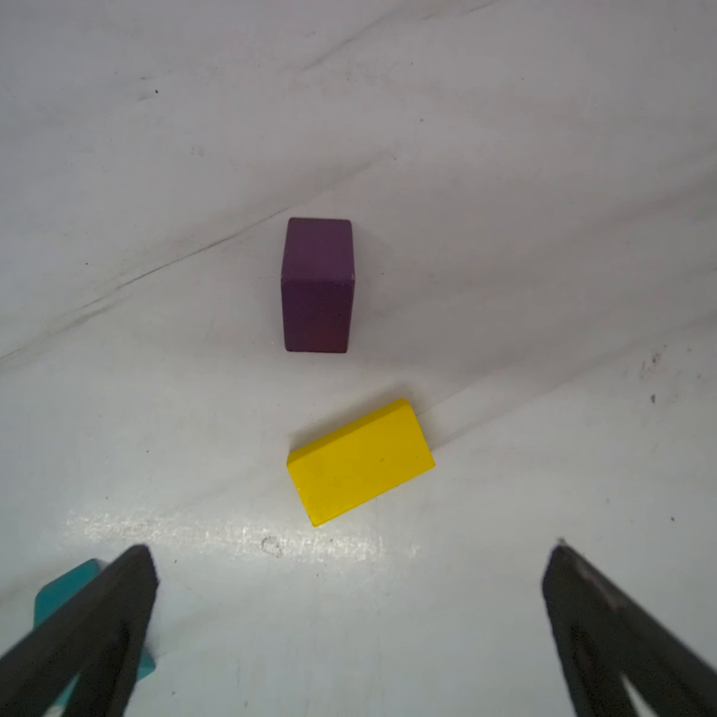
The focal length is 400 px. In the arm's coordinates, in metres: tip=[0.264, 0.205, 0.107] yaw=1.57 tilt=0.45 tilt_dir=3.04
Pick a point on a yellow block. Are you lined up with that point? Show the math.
Yellow block: pixel (359, 461)
Going straight down, the gripper lands at: (335, 458)
Offset right in the image ≈ 0.011 m
Offset up in the image ≈ -0.002 m
Image right, in the arm's axes = (cos(yaw), sin(yaw)) = (cos(1.57), sin(1.57)) = (0.001, 1.000)
Image up, in the arm's axes = (-sin(yaw), cos(yaw)) = (-1.000, 0.001)
Move = offset right × image right + offset up × image up = 0.011 × (0.001, 1.000) + (-0.002) × (-1.000, 0.001) = (0.002, 0.011) m
New position = tip + move = (0.264, 0.205) + (0.002, 0.011) = (0.266, 0.216) m
Length of the move = √(0.002² + 0.011²) = 0.011 m
Lined up (within 0.02 m)? 0.011 < 0.02, so yes
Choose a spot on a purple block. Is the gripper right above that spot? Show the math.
Purple block: pixel (318, 285)
Going straight down, the gripper lands at: (335, 458)
Offset right in the image ≈ -0.007 m
Offset up in the image ≈ 0.069 m
Image right, in the arm's axes = (cos(yaw), sin(yaw)) = (cos(1.57), sin(1.57)) = (0.001, 1.000)
Image up, in the arm's axes = (-sin(yaw), cos(yaw)) = (-1.000, 0.001)
Move = offset right × image right + offset up × image up = -0.007 × (0.001, 1.000) + 0.069 × (-1.000, 0.001) = (-0.069, -0.007) m
New position = tip + move = (0.264, 0.205) + (-0.069, -0.007) = (0.195, 0.198) m
Length of the move = √((-0.069)² + (-0.007)²) = 0.069 m
Lined up (within 0.02 m)? 0.069 ≥ 0.02, so no
